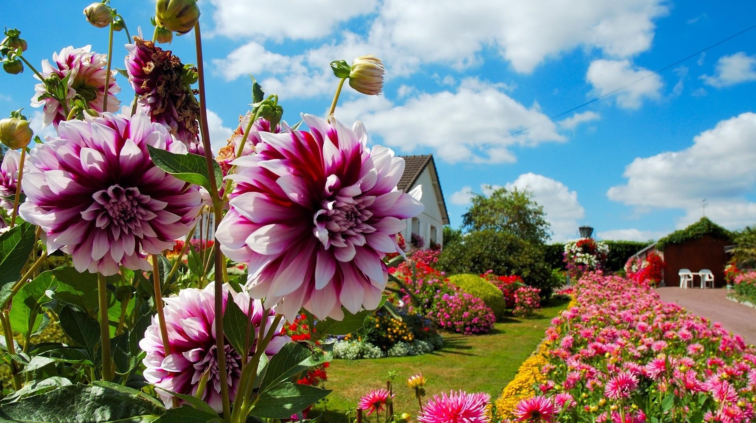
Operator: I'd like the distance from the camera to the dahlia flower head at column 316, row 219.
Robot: 0.694 meters
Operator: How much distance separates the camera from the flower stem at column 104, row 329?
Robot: 0.728 meters
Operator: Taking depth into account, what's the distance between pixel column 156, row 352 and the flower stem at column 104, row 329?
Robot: 0.066 meters
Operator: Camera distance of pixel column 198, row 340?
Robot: 0.729 meters
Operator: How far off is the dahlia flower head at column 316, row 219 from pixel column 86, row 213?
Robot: 0.263 meters
